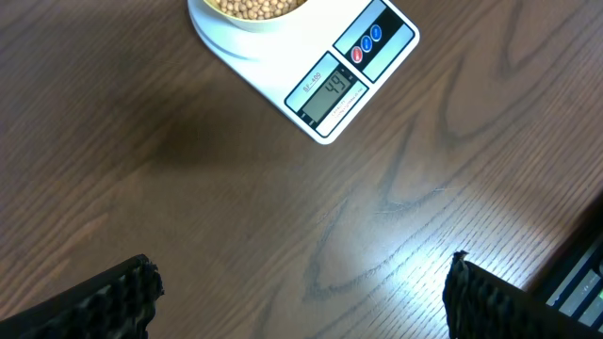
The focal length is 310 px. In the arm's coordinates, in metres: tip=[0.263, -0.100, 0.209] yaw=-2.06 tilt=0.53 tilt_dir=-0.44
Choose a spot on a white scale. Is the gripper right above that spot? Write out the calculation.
White scale: pixel (318, 65)
Going straight down, the gripper lands at: (307, 219)
Gap right in the image ≈ 0.009 m
Gap up in the image ≈ 0.150 m
Image right, in the arm's axes = (cos(yaw), sin(yaw)) = (cos(-2.06), sin(-2.06)) = (-0.470, -0.883)
Image up, in the arm's axes = (-sin(yaw), cos(yaw)) = (0.883, -0.470)
Move = gap right · image right + gap up · image up = 0.009 · (-0.470, -0.883) + 0.150 · (0.883, -0.470) = (0.128, -0.078) m
Target = tip + move = (0.263, -0.100) + (0.128, -0.078) = (0.391, -0.178) m
Length of the move = √(0.128² + (-0.078)²) = 0.150 m
Lined up (within 0.02 m)? 0.150 ≥ 0.02, so no
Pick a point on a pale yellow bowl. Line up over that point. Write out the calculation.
Pale yellow bowl: pixel (270, 24)
Going straight down, the gripper lands at: (307, 219)
Gap right in the image ≈ -0.032 m
Gap up in the image ≈ 0.165 m
Image right, in the arm's axes = (cos(yaw), sin(yaw)) = (cos(-2.06), sin(-2.06)) = (-0.470, -0.883)
Image up, in the arm's axes = (-sin(yaw), cos(yaw)) = (0.883, -0.470)
Move = gap right · image right + gap up · image up = -0.032 · (-0.470, -0.883) + 0.165 · (0.883, -0.470) = (0.161, -0.049) m
Target = tip + move = (0.263, -0.100) + (0.161, -0.049) = (0.424, -0.149) m
Length of the move = √(0.161² + (-0.049)²) = 0.168 m
Lined up before the move (within 0.02 m)? 0.168 ≥ 0.02, so no
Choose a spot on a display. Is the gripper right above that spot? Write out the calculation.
Display: pixel (335, 85)
Going straight down, the gripper lands at: (307, 219)
Gap right in the image ≈ 0.026 m
Gap up in the image ≈ 0.132 m
Image right, in the arm's axes = (cos(yaw), sin(yaw)) = (cos(-2.06), sin(-2.06)) = (-0.470, -0.883)
Image up, in the arm's axes = (-sin(yaw), cos(yaw)) = (0.883, -0.470)
Move = gap right · image right + gap up · image up = 0.026 · (-0.470, -0.883) + 0.132 · (0.883, -0.470) = (0.104, -0.085) m
Target = tip + move = (0.263, -0.100) + (0.104, -0.085) = (0.367, -0.185) m
Length of the move = √(0.104² + (-0.085)²) = 0.134 m
Lined up (within 0.02 m)? 0.134 ≥ 0.02, so no
